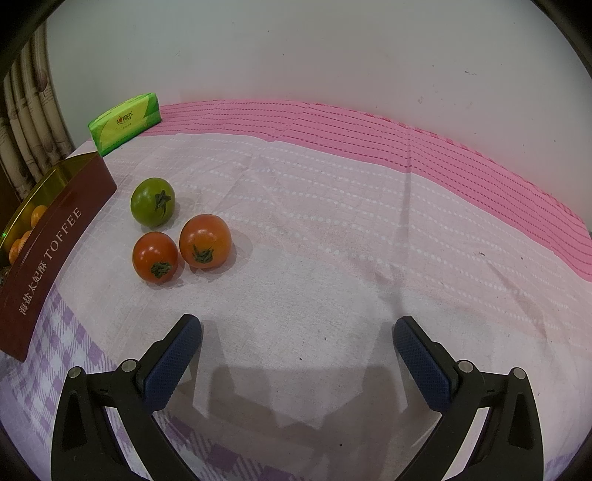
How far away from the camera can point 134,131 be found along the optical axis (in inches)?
11.43

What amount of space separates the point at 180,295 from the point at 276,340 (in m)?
0.065

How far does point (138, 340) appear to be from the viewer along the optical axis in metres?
0.106

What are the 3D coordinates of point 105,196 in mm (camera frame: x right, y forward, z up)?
(-209, 186, 58)

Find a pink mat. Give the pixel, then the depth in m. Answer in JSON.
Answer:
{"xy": [407, 137], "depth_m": 0.247}

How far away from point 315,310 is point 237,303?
0.043 metres

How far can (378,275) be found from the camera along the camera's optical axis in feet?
0.428

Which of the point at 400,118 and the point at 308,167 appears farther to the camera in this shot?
the point at 400,118

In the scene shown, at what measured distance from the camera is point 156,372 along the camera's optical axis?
0.199 ft

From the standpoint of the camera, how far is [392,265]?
5.28 inches

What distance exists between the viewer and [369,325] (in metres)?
0.113

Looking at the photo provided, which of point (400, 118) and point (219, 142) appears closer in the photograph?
point (219, 142)

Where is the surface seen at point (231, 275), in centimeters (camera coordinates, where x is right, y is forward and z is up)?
(-3.8, 13.4, -1.7)

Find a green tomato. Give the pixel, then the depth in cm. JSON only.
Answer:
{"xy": [152, 202], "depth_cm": 14.0}

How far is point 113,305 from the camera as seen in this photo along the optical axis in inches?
4.66

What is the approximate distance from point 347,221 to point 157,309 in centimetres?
13.9

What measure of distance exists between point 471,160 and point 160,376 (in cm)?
37.4

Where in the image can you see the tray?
(56, 237)

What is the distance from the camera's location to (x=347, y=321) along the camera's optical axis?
0.376 feet

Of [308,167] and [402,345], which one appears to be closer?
[402,345]
